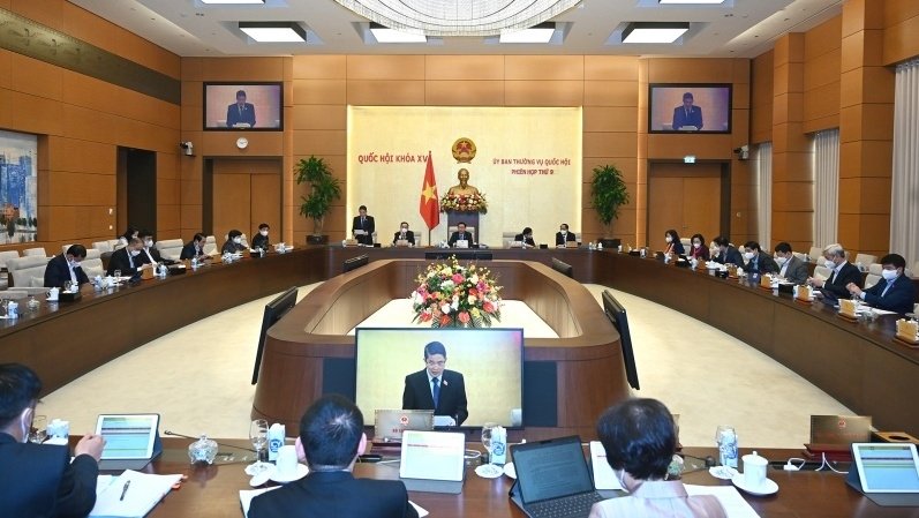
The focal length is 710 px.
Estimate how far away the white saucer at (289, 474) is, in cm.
228.1
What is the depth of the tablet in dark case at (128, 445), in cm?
241.2
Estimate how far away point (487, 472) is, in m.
2.321
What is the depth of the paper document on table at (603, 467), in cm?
222.4
